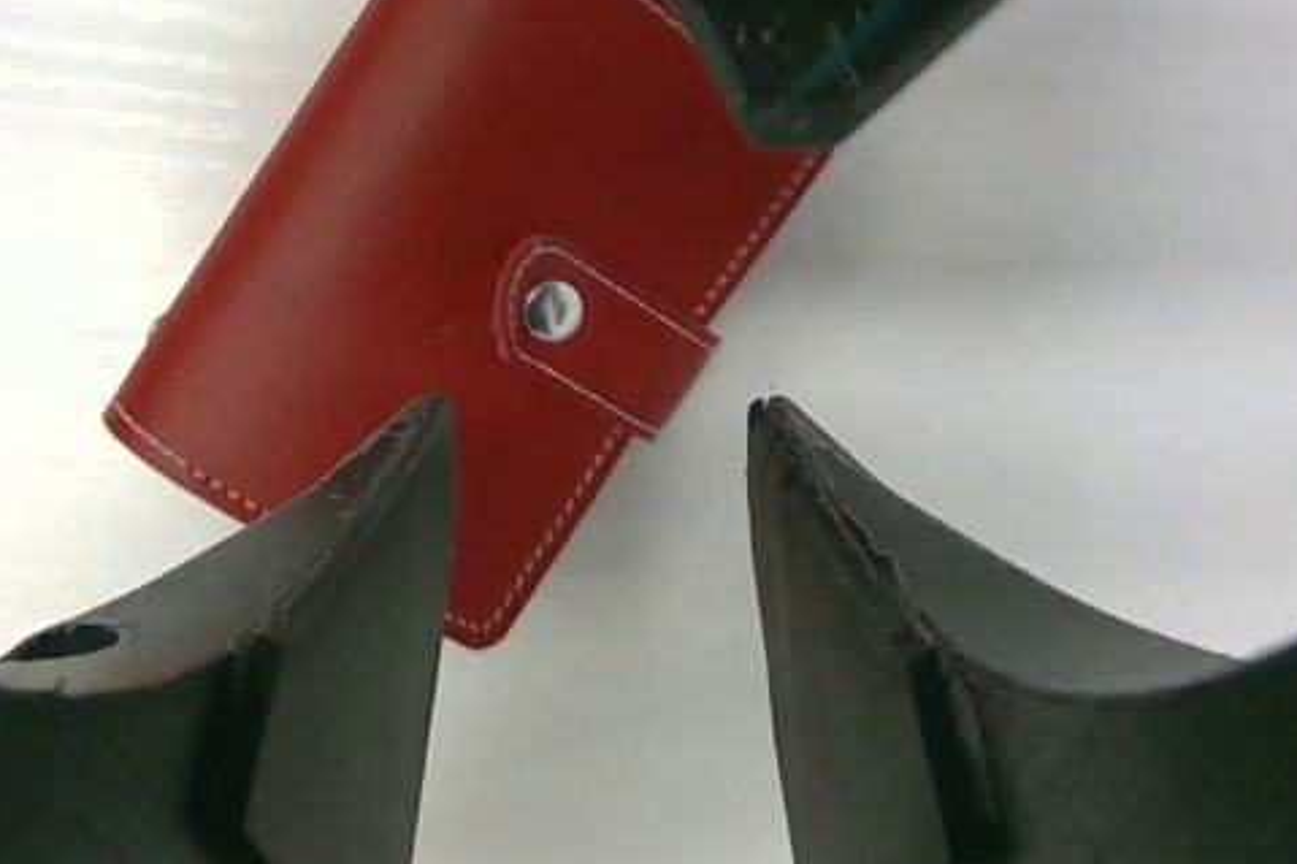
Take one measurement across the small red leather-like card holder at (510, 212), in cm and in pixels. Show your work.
True span ≈ 7.4 cm
Opposite edges: (280, 140), (677, 399)
Apparent span = √((677 − 280)² + (399 − 140)²) = 474 px
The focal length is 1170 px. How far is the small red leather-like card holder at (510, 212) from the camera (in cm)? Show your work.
Depth = focal length × true span ÷ apparent span = 1170 × 7.4 ÷ 474 = 18.3 cm
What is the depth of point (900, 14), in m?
0.118
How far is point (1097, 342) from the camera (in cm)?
23.4
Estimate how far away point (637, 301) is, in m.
0.184
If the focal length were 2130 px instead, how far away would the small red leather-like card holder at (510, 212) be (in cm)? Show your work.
Depth = focal length × true span ÷ apparent span = 2130 × 7.4 ÷ 474 = 33.3 cm
